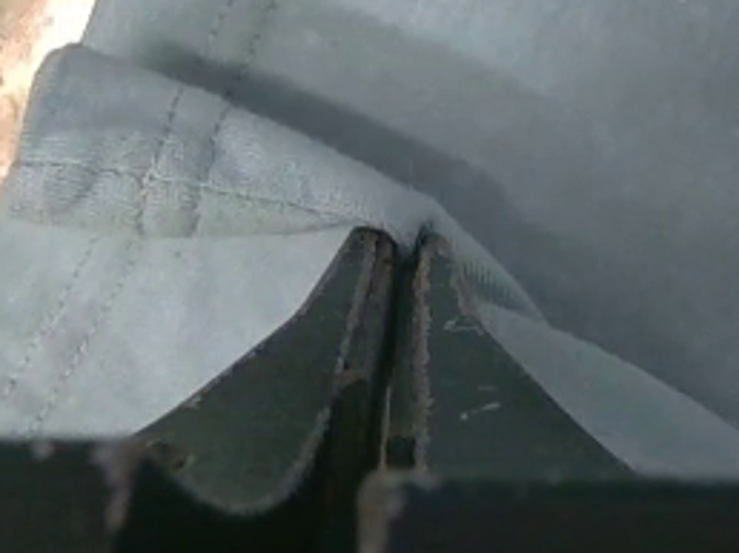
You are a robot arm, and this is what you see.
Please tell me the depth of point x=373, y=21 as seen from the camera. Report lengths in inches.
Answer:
The camera is 6.6in from point x=373, y=21.
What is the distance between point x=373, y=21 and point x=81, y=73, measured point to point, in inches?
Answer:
That's roughly 1.8in.
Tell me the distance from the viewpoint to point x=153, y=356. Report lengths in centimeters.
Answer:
18.6cm, roughly.
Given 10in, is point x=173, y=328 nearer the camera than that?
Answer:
yes
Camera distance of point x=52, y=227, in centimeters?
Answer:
I'd say 18.3cm.
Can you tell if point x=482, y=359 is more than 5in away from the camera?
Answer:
no
